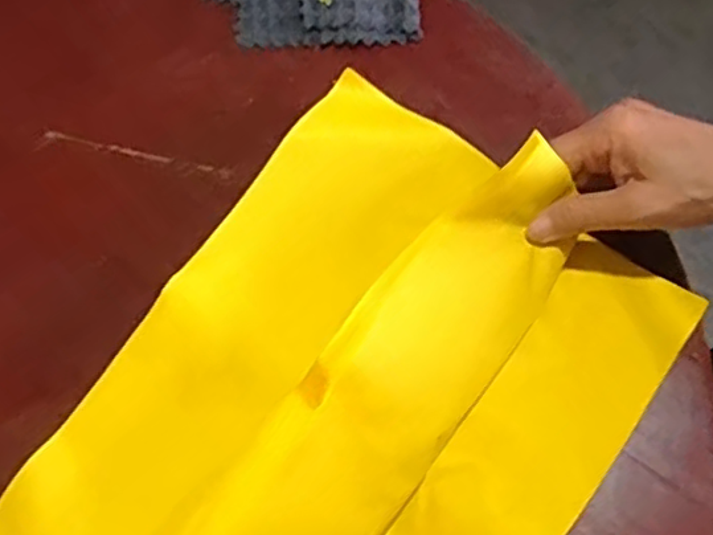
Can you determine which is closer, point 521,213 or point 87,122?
point 521,213

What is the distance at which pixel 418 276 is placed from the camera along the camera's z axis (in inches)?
16.19

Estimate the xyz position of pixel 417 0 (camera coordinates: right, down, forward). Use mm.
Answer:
(45, -181, 552)

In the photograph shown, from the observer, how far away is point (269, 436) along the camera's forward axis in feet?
1.222

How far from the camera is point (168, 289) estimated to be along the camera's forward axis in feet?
1.479

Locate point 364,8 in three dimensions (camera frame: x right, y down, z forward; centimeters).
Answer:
(0.9, -17.3, 54.7)

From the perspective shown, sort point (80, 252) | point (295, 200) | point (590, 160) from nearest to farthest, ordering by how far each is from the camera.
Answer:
point (590, 160) → point (295, 200) → point (80, 252)

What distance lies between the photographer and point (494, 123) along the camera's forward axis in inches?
20.70

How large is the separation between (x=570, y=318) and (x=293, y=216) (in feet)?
0.565

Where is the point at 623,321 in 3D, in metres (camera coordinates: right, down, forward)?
(0.155, 0.031, 0.426)

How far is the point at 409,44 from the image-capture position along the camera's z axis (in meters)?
0.542

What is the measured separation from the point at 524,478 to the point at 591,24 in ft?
3.143

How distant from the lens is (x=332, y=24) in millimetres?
545

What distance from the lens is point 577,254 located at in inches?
18.08

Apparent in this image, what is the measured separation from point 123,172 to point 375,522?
0.943 feet

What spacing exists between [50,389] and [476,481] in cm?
27.2

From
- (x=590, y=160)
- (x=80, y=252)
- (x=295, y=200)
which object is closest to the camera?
(x=590, y=160)

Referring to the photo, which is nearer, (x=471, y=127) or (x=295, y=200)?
(x=295, y=200)

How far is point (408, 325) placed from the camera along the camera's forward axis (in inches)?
15.91

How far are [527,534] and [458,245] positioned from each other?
0.159 metres

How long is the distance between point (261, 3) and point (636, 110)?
27.4 cm

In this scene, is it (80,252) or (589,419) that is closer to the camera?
(589,419)

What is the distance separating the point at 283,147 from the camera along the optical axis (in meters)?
0.478
